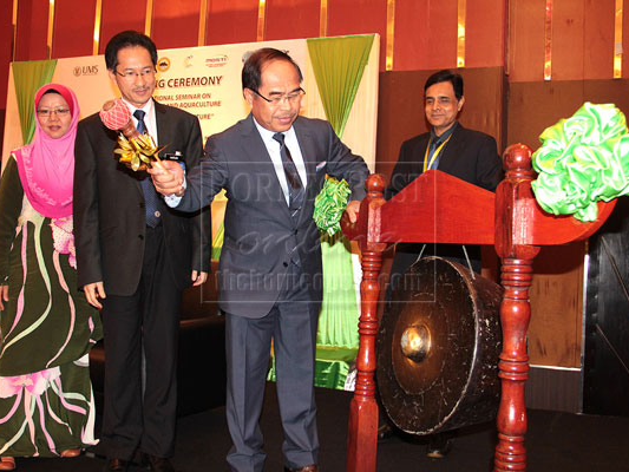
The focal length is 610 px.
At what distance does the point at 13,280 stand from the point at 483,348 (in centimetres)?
212

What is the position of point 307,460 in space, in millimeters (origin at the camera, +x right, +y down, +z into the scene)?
(-26, 814, 2215)

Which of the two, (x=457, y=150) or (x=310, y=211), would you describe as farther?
(x=457, y=150)

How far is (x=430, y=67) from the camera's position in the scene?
469 cm

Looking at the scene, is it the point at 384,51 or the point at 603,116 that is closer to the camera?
the point at 603,116

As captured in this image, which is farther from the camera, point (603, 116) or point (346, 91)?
point (346, 91)

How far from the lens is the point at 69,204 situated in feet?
9.24

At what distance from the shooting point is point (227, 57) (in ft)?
16.9

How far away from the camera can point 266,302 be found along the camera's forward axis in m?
2.20

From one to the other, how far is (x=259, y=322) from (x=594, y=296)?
292cm

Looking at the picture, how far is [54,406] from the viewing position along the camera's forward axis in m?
2.82

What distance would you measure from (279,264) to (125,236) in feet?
2.32

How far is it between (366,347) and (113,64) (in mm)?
1542

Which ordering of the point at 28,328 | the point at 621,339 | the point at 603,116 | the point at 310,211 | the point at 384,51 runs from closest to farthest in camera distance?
the point at 603,116
the point at 310,211
the point at 28,328
the point at 621,339
the point at 384,51

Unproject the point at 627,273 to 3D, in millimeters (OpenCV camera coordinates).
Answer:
(2118, 252, 4118)

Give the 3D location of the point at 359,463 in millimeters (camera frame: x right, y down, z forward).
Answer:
(149, 752, 2024)

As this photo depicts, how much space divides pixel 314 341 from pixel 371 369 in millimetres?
293

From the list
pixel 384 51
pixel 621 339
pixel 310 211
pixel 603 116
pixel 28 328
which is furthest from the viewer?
pixel 384 51

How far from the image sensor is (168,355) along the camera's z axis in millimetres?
2569

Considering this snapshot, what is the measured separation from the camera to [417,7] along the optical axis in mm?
4765

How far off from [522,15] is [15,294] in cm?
383

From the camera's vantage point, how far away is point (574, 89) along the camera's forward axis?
4332 millimetres

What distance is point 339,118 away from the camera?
186 inches
